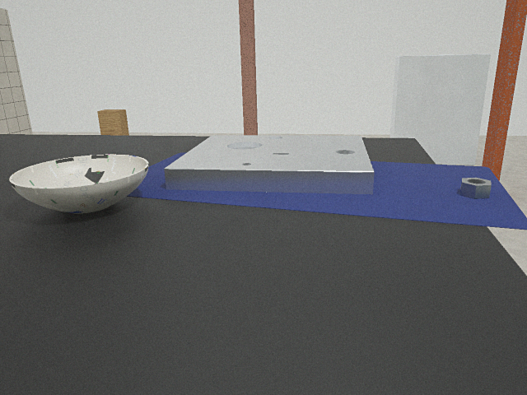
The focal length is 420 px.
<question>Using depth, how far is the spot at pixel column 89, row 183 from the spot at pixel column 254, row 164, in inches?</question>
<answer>6.9 inches</answer>
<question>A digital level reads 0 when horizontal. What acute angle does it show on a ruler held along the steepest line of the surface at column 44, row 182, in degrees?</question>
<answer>46°</answer>
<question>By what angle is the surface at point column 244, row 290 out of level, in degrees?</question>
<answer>0°</answer>
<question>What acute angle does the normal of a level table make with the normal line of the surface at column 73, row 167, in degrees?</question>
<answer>59°</answer>
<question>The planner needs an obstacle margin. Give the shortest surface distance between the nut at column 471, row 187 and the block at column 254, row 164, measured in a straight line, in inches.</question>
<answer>3.3 inches</answer>
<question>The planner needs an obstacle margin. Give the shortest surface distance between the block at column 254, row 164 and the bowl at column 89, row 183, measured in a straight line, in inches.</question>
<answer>0.9 inches</answer>
